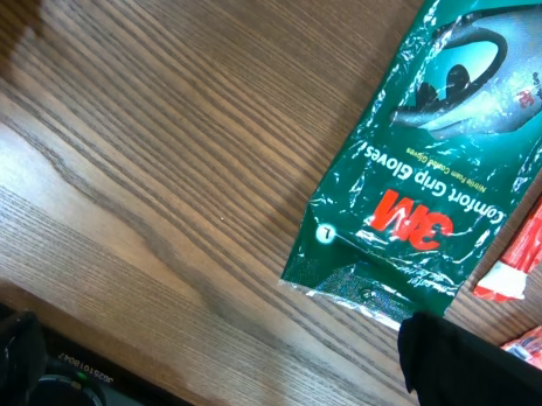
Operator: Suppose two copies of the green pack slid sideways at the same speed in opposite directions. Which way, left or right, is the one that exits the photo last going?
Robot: Left
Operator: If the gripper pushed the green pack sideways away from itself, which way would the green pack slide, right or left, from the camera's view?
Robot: Right
